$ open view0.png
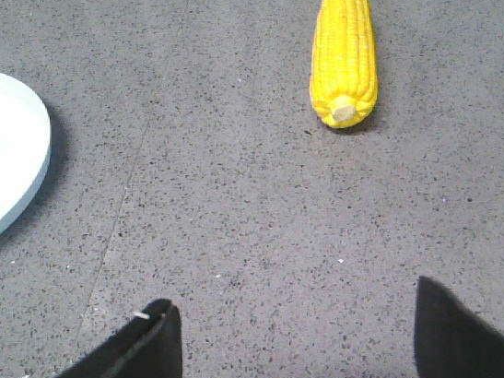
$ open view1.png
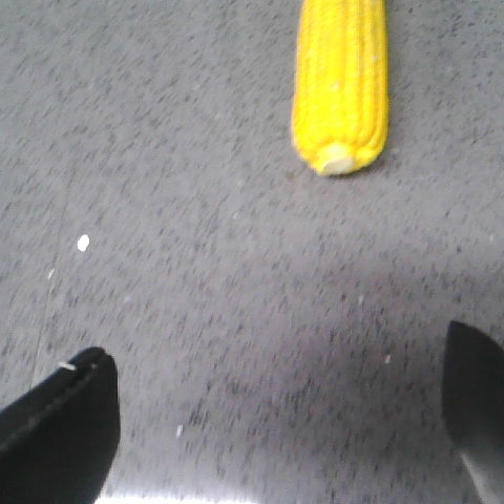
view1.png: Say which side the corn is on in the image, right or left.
right
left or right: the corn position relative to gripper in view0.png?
right
